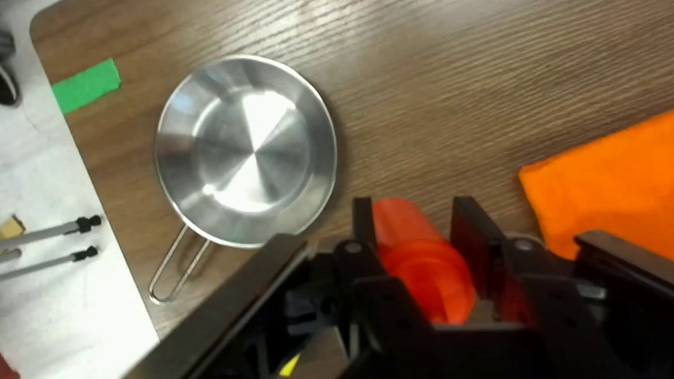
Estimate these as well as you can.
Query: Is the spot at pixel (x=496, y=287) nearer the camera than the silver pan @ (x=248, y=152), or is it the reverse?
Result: The spot at pixel (x=496, y=287)
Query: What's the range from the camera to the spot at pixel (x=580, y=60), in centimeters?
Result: Roughly 29.7 cm
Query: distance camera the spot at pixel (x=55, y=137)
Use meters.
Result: Roughly 1.148 m
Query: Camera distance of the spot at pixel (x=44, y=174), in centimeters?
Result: Roughly 116.7 cm
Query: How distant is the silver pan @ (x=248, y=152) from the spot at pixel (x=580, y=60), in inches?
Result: Roughly 9.6 in
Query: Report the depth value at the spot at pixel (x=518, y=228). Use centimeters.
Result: Roughly 32.1 cm
